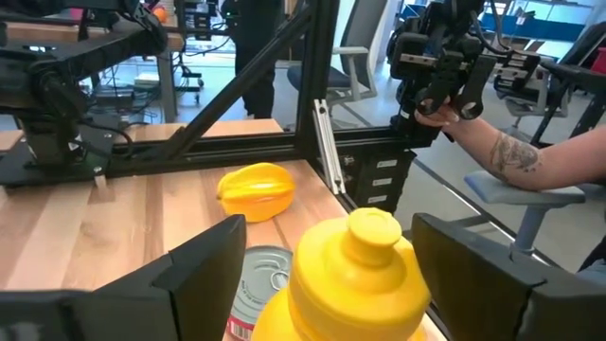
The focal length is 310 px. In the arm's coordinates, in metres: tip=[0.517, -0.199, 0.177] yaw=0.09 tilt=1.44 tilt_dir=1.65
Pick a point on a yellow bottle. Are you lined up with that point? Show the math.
Yellow bottle: at (352, 282)
Going straight down, the gripper lands at: (332, 229)
Offset right in the picture ≈ 0.005 m
Offset up in the picture ≈ -0.022 m
Picture right, in the arm's axes = (cos(yaw), sin(yaw)) = (cos(0.09), sin(0.09)) = (0.996, 0.090)
Picture up, in the arm's axes = (-sin(yaw), cos(yaw)) = (-0.090, 0.996)
Move = offset right * picture right + offset up * picture up = 0.005 * (0.996, 0.090) + (-0.022) * (-0.090, 0.996) = (0.007, -0.021) m
Target = tip + move = (0.517, -0.199) + (0.007, -0.021) = (0.524, -0.220) m
Distance to move = sqrt(0.007^2 + (-0.021)^2) = 0.022 m
Lined up (within 0.02 m)? 0.022 >= 0.02, so no
